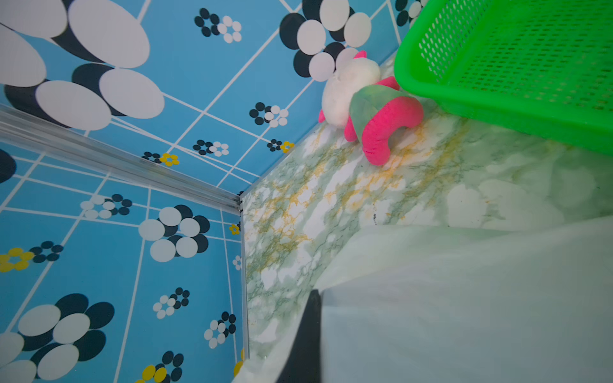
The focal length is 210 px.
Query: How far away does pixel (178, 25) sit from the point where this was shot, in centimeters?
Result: 34.2 cm
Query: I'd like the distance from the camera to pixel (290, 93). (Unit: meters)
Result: 0.468 m
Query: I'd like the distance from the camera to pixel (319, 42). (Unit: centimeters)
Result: 41.3 cm
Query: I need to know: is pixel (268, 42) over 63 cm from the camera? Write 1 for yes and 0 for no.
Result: 0
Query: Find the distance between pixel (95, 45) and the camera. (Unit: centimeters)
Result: 33.2 cm
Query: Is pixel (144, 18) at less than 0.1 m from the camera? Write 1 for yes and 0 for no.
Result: 0
